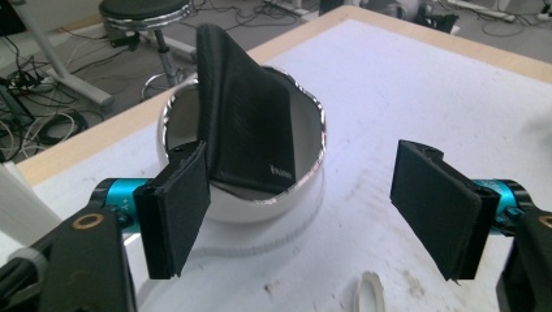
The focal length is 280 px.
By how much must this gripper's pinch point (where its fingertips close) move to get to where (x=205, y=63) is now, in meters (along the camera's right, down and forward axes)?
(-0.054, -0.065, 0.061)

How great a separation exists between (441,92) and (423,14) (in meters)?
1.705

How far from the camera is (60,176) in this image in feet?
0.980

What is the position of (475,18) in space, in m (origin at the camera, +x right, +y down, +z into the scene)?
(1.482, -1.020, 2.080)

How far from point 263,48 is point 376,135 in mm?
288

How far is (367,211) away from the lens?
0.883ft

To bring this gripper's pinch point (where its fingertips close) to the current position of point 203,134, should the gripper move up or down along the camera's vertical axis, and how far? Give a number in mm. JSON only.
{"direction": "up", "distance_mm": 20}

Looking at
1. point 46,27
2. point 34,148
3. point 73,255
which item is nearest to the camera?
point 73,255

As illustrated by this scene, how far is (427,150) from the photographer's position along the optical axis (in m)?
0.095

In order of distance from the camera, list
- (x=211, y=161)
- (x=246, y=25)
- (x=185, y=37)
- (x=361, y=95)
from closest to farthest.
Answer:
(x=211, y=161)
(x=361, y=95)
(x=185, y=37)
(x=246, y=25)

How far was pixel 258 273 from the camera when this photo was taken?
9.04 inches

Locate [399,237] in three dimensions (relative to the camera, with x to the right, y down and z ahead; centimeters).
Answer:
(10.9, 7.3, 25.1)

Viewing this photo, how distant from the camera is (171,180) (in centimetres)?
7.5

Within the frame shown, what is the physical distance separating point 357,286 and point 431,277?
63mm

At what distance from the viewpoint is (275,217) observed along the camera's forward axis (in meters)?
0.250

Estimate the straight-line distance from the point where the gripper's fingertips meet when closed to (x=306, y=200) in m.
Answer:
0.153

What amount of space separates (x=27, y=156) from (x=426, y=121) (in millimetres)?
1457

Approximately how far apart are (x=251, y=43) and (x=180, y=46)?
448mm

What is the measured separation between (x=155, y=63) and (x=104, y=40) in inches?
19.95

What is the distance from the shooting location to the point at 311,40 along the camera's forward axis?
506mm

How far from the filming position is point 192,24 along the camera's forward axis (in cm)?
204.8

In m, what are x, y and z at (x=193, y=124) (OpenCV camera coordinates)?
(-0.064, -0.025, 0.219)

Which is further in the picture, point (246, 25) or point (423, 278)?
point (246, 25)

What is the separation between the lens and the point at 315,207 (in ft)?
0.848

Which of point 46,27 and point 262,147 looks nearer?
point 262,147

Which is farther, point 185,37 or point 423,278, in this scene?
point 185,37

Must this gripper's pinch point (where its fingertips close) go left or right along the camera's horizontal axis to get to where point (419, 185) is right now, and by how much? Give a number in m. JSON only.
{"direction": "right", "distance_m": 0.037}
